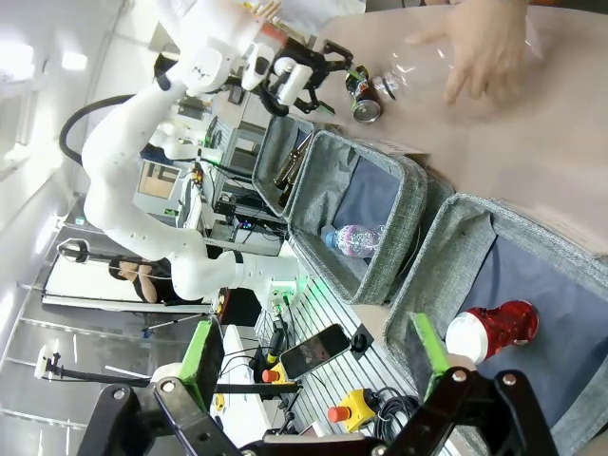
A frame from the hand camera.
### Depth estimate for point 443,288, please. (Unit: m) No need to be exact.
Around 0.44 meters

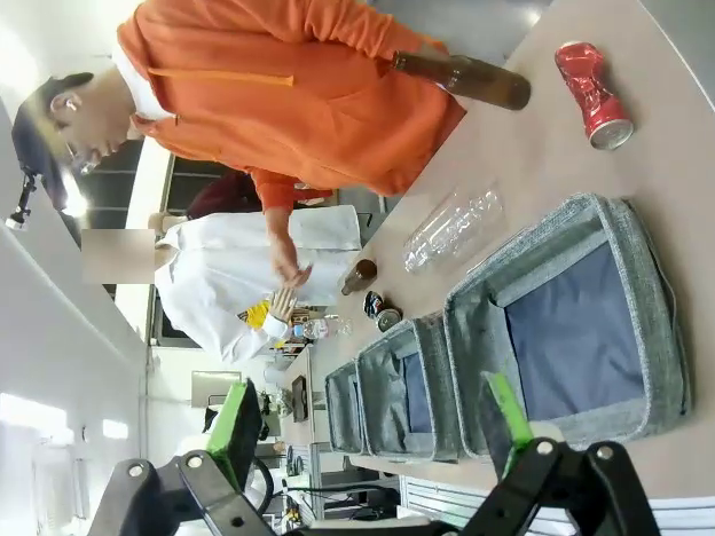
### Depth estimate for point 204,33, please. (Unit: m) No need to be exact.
Around 0.57 meters

